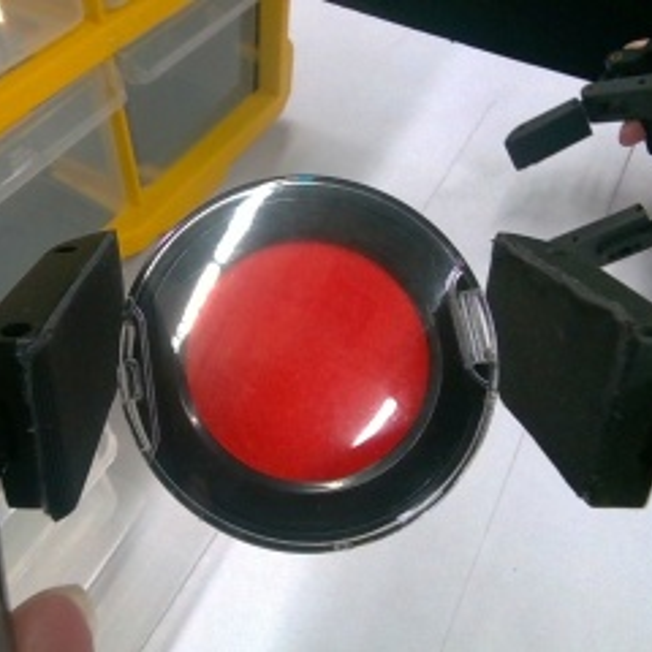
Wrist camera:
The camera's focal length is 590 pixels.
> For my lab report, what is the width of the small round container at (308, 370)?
5.6 cm
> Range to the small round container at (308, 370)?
9.0 cm
